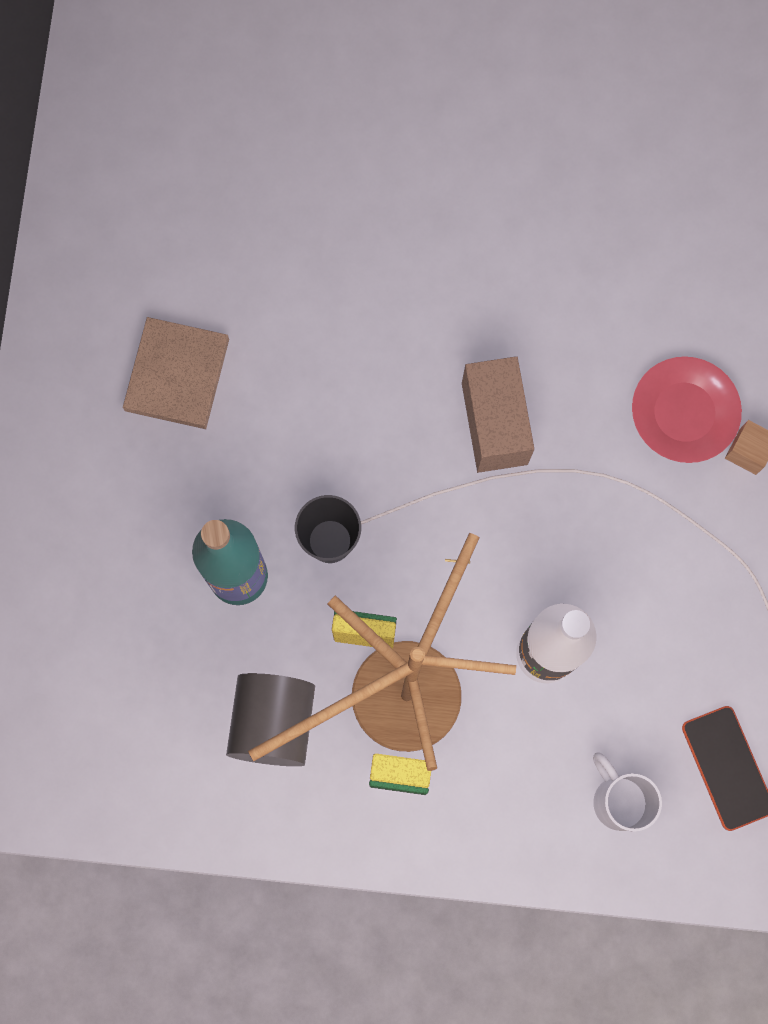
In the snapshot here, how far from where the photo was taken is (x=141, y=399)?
2017mm

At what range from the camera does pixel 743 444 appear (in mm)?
1986

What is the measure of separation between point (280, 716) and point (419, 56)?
3.264 ft

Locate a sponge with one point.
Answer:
(399, 774)

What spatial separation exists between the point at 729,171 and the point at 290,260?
0.606 metres

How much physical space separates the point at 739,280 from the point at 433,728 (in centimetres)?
72.3

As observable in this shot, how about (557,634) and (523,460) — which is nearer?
(557,634)

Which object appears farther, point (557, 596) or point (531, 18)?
point (531, 18)

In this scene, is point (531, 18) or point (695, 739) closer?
point (695, 739)

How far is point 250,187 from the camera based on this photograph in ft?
6.886

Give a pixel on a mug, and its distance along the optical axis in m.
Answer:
(625, 798), 1.940 m

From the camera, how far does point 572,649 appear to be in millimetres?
1752

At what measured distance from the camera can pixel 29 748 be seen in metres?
1.951

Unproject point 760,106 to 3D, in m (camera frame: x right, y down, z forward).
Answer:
(0.514, -0.553, 2.127)

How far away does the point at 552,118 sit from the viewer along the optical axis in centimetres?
212.1

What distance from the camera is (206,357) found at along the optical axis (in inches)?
79.88

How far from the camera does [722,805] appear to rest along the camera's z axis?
1935 millimetres

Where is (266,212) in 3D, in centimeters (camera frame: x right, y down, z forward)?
(-15.8, -40.2, 209.2)

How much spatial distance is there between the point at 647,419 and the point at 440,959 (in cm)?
122.6
